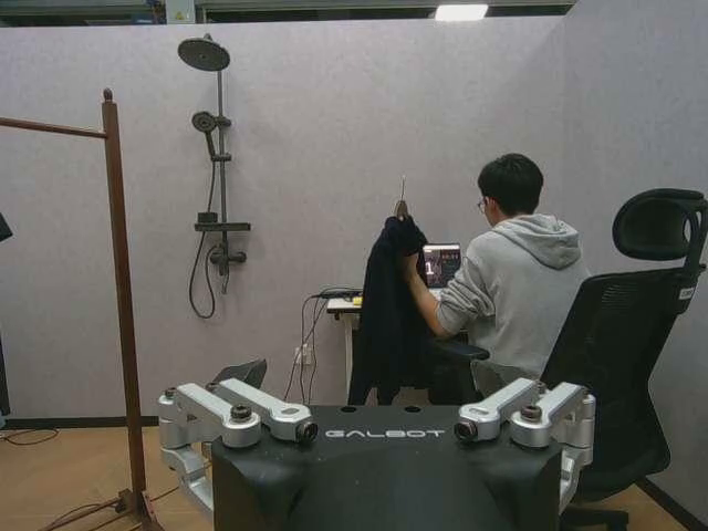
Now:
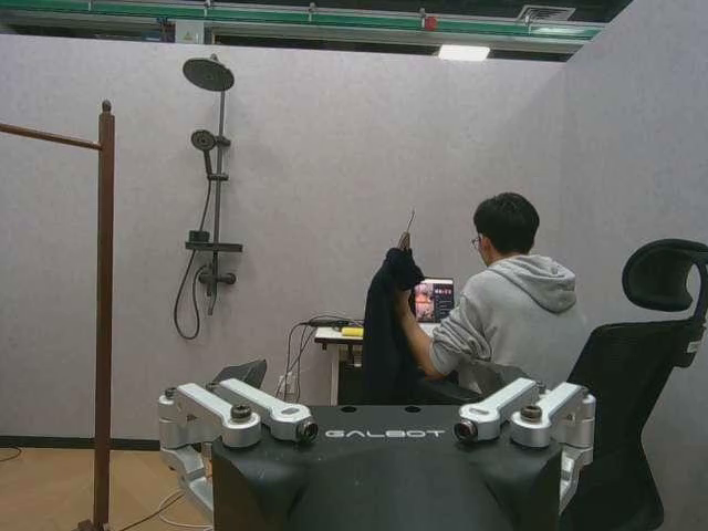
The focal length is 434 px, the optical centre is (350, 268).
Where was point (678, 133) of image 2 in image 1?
[680, 81]
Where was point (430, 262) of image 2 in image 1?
[434, 228]
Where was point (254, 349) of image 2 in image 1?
[269, 323]
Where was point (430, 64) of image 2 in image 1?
[426, 28]
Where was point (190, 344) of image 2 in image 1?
[207, 323]
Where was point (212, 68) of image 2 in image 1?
[207, 47]
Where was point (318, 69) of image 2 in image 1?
[312, 40]
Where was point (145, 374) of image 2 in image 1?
[167, 354]
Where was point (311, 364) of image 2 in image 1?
[325, 335]
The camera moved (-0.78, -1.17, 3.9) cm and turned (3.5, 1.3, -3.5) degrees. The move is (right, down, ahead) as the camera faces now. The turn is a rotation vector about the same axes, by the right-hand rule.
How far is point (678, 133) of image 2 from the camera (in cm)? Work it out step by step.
Same point in image 1: (680, 81)
Lens distortion: small
With the camera's turn undone = (680, 81) rotated by (-3.5, -1.3, 3.5) degrees = (667, 134)
Shift in x = 667 − 678 = -11 px
Pixels from centre = 667 − 350 = 317 px
Depth = (focal length × move right − pixels from centre × move ahead) / shift = (434 × (-0.78) − 317 × 3.9) / (-11) = (-338.52 − 1236.3) / (-11) = -1574.82 / (-11) = 143.2 cm
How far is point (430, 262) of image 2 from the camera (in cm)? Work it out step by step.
Same point in image 1: (434, 228)
Lens distortion: small
With the camera's turn undone = (434, 228) rotated by (-3.5, -1.3, 3.5) degrees = (425, 260)
Shift in x = 425 − 430 = -5 px, too small to triangulate
Depth ≈ 222.8 cm
